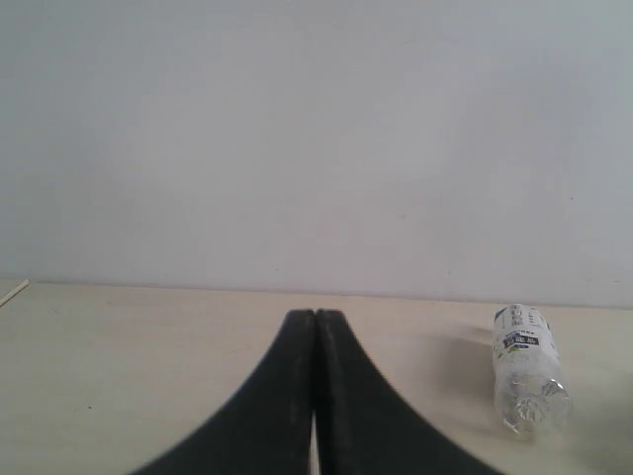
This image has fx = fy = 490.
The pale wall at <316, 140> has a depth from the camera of 61.8 centimetres.
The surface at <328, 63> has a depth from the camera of 57.8 centimetres.
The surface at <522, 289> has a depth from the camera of 70.0 centimetres.
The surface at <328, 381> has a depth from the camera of 8.5 centimetres.
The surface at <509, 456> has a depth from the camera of 42.8 centimetres.
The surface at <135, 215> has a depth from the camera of 67.1 centimetres.
